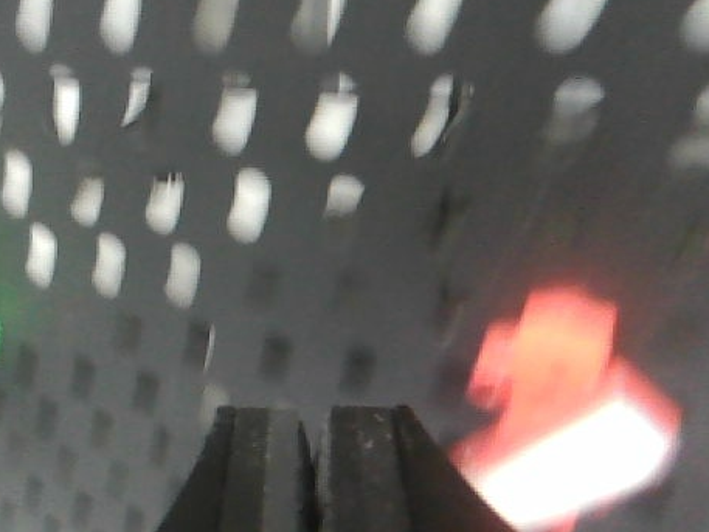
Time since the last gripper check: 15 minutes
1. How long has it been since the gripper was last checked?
It has been 15 minutes since the last gripper check.
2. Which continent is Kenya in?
Kenya is in Africa.
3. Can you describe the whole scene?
A dark, perforated surface fills most of the view, with light showing through the holes near the top. A blurry red object with a glowing white side is at the lower right, and two dark gripper fingers reach in from the bottom. There is a faint patch of green at the left edge.
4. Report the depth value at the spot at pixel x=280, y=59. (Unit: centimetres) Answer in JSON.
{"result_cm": 11.9}
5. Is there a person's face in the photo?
No, there isn't.
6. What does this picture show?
It is a blurry close-up of a dark surface full of holes, with a bright red and white object and dark gripper fingers in front of it.
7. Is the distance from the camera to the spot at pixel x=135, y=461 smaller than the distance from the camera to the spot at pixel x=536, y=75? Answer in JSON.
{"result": false}
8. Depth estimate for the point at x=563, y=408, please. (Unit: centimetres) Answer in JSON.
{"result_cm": 12.5}
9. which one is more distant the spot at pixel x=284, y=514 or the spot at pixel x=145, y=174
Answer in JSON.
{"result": "spot at pixel x=145, y=174"}
